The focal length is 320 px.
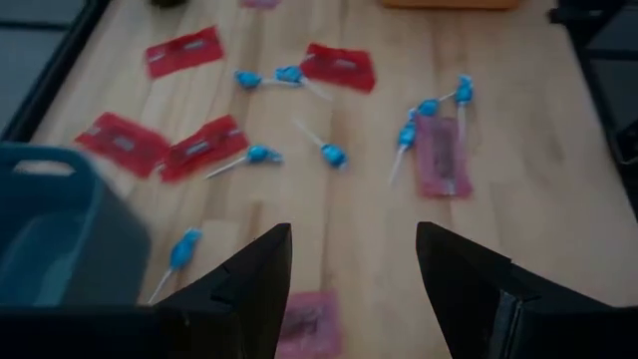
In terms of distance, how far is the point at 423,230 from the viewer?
0.329 feet

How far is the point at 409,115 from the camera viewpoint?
0.411 metres

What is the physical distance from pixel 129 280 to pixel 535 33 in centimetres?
61.4

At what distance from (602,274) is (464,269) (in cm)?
35.9

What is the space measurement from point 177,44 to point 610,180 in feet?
1.948

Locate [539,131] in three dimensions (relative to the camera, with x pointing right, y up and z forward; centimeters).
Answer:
(27.2, 6.4, 39.8)

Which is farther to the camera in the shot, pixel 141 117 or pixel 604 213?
pixel 141 117

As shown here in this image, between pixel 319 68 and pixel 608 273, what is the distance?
407 millimetres

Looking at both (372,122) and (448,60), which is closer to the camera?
(372,122)

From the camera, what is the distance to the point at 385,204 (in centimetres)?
36.1

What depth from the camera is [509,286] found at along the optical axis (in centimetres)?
6.3

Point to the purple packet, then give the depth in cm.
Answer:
[310, 319], 30.9 cm

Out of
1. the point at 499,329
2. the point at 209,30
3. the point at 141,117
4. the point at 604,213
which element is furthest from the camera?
the point at 209,30

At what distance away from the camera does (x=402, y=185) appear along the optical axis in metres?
0.370

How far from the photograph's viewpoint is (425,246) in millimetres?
98

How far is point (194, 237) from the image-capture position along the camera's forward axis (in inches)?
13.60

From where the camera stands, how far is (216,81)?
1.471 ft

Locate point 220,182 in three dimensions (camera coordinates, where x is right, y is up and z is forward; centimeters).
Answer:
(-11.8, -0.1, 38.0)
